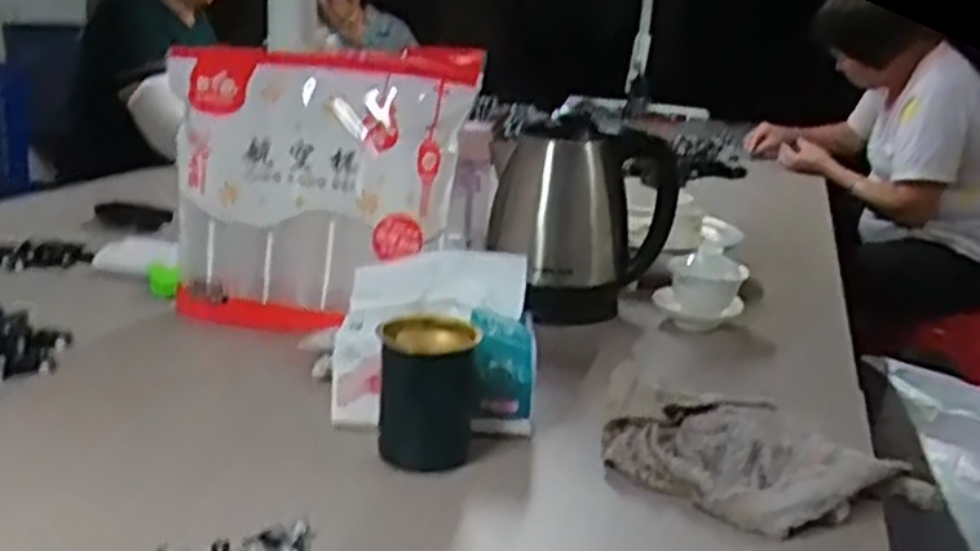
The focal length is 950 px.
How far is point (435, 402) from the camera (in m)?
0.685
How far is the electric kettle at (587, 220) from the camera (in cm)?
109.5
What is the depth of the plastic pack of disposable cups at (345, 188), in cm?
96.4
